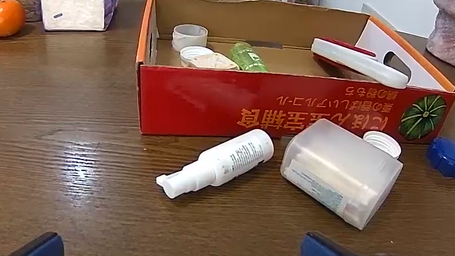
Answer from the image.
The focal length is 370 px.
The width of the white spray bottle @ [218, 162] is 3cm.
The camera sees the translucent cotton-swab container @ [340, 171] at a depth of 26cm.
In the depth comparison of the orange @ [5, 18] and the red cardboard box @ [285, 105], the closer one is the red cardboard box.
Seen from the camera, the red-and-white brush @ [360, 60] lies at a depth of 34cm.
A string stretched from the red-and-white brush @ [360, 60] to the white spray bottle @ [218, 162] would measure 20cm.
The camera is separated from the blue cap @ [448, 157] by 31cm.
